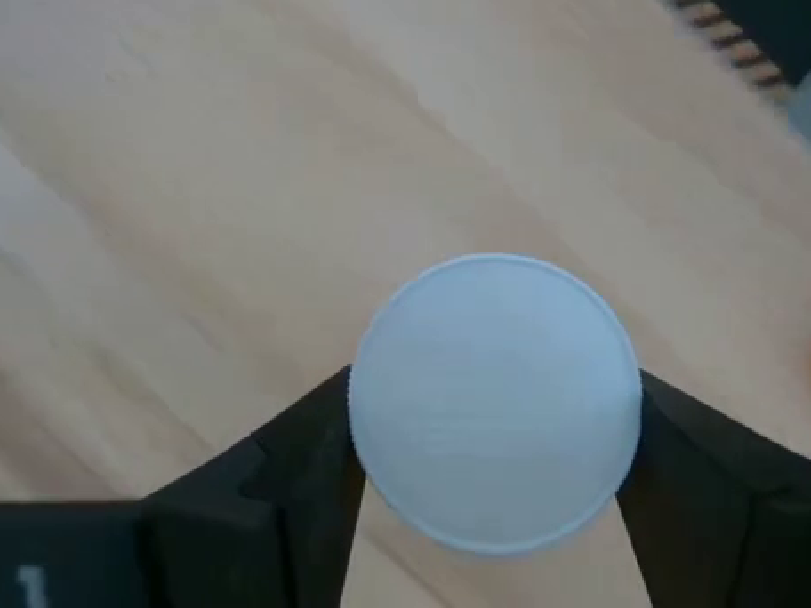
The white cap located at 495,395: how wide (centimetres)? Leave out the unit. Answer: 4.5
